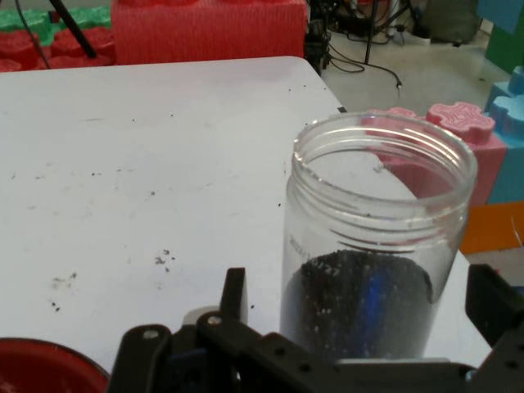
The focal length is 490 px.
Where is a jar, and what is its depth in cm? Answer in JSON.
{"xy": [381, 183], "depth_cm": 19.9}
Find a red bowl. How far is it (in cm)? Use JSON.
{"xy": [35, 366], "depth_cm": 24.7}
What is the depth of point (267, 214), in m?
0.436
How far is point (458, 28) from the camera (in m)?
2.363
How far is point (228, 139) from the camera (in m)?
0.544
